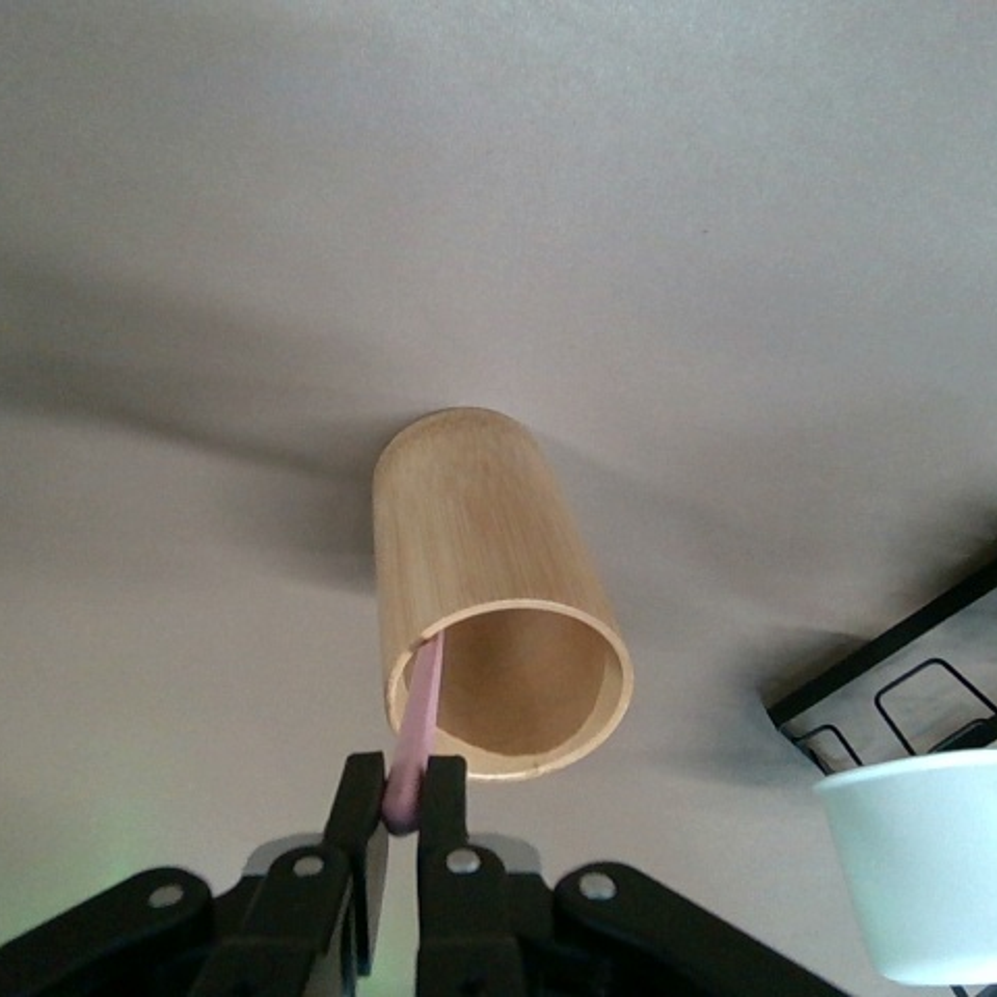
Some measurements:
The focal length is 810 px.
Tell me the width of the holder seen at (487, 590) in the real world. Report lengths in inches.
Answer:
2.8 inches, roughly.
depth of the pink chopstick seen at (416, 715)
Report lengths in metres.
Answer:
The depth is 0.181 metres.
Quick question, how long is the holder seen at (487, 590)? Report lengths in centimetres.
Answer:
About 14.2 centimetres.
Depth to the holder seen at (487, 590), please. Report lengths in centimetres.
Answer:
Somewhere near 23.4 centimetres.
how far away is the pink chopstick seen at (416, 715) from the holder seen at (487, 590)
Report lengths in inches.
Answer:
Just about 2.4 inches.
